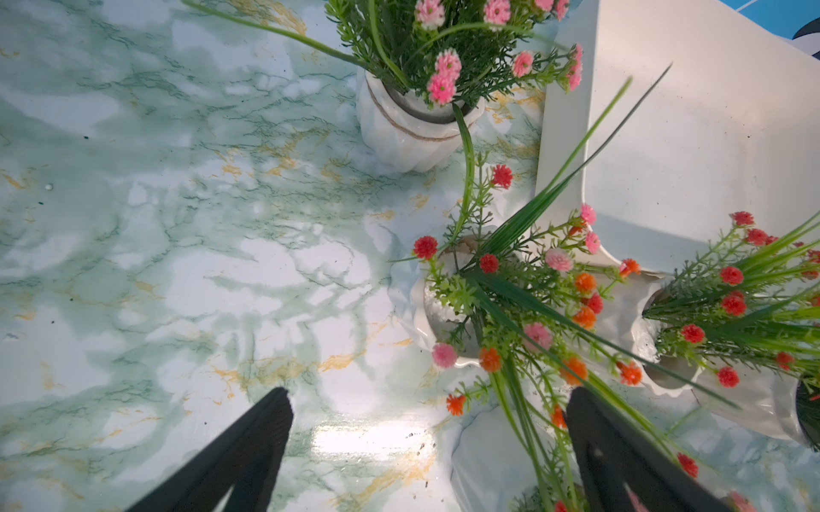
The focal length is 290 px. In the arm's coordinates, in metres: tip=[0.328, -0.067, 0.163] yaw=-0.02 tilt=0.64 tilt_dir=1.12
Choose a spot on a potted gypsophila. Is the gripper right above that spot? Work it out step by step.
Potted gypsophila: at (434, 56)
Going straight down, the gripper lands at: (368, 326)
Gap right in the image: about 0.009 m
Gap up in the image: about 0.123 m
Image right, in the arm's axes = (cos(yaw), sin(yaw)) = (cos(-0.02), sin(-0.02)) = (1.000, -0.020)
Image up, in the arm's axes = (-sin(yaw), cos(yaw)) = (0.020, 1.000)
Move = gap right * image right + gap up * image up = 0.009 * (1.000, -0.020) + 0.123 * (0.020, 1.000) = (0.011, 0.123) m
Goal = tip + move = (0.328, -0.067) + (0.011, 0.123) = (0.339, 0.056) m
Length of the move = sqrt(0.011^2 + 0.123^2) = 0.123 m
Lined up (within 0.02 m)? 0.123 >= 0.02, so no
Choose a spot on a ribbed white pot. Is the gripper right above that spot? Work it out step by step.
Ribbed white pot: at (411, 143)
Going straight down, the gripper lands at: (368, 326)
Gap right in the image: about 0.020 m
Gap up in the image: about 0.122 m
Image right, in the arm's axes = (cos(yaw), sin(yaw)) = (cos(-0.02), sin(-0.02)) = (1.000, -0.020)
Image up, in the arm's axes = (-sin(yaw), cos(yaw)) = (0.020, 1.000)
Move = gap right * image right + gap up * image up = 0.020 * (1.000, -0.020) + 0.122 * (0.020, 1.000) = (0.022, 0.122) m
Goal = tip + move = (0.328, -0.067) + (0.022, 0.122) = (0.350, 0.055) m
Length of the move = sqrt(0.022^2 + 0.122^2) = 0.124 m
Lined up (within 0.02 m)? 0.124 >= 0.02, so no
